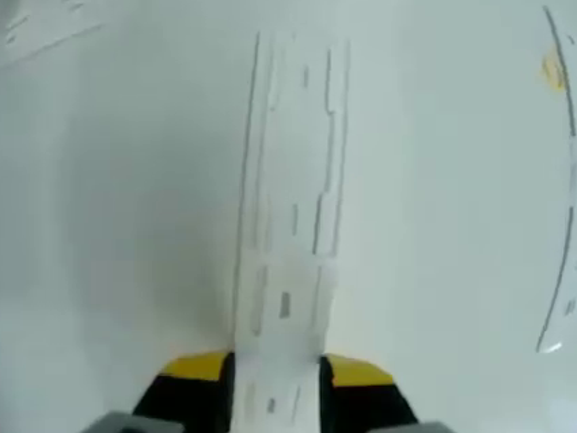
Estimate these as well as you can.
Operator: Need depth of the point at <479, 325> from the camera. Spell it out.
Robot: Thirteen centimetres.
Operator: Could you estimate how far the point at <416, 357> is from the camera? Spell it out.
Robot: Thirteen centimetres.
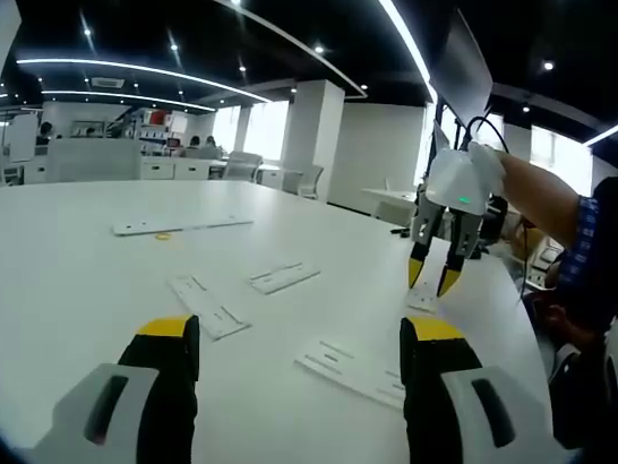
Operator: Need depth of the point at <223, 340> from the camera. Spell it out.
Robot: Eighteen centimetres.
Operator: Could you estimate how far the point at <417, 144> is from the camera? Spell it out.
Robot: Three hundred eighty-nine centimetres.
